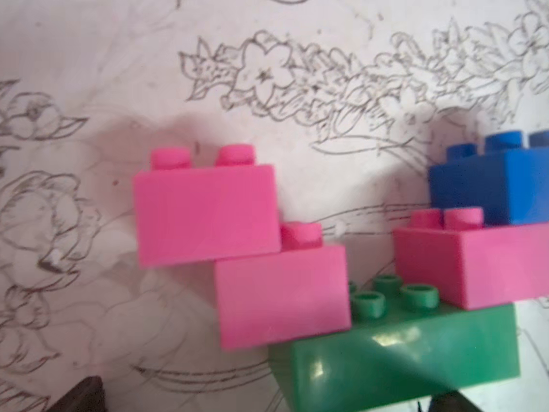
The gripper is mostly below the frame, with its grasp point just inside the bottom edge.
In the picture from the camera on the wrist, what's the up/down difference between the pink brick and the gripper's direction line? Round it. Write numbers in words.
up by four centimetres
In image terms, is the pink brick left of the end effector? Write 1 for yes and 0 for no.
0
